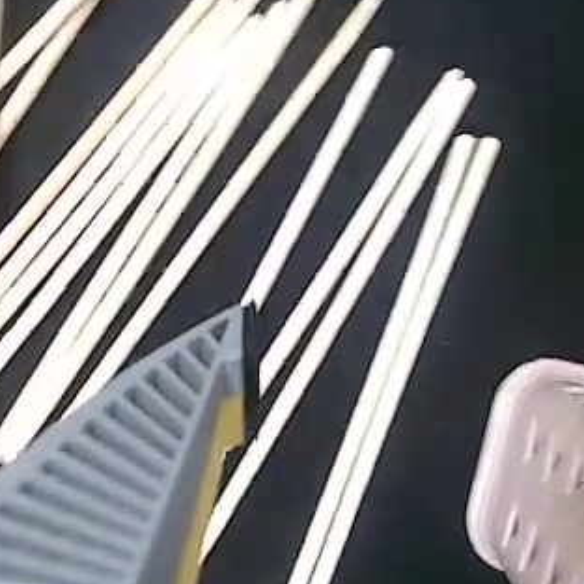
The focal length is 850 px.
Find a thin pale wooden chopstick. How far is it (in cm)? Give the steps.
Pixel: (446, 105)
Endpoints: (219, 537), (458, 79)
Apparent size = √((458 − 219)² + (537 − 79)²) = 517 px
Real size ≈ 17.1 cm
Depth = focal length × real size ÷ apparent size = 850 × 17.1 ÷ 517 = 28.1 cm
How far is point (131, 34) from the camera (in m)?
0.27
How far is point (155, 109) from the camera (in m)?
0.27
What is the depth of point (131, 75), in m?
0.27
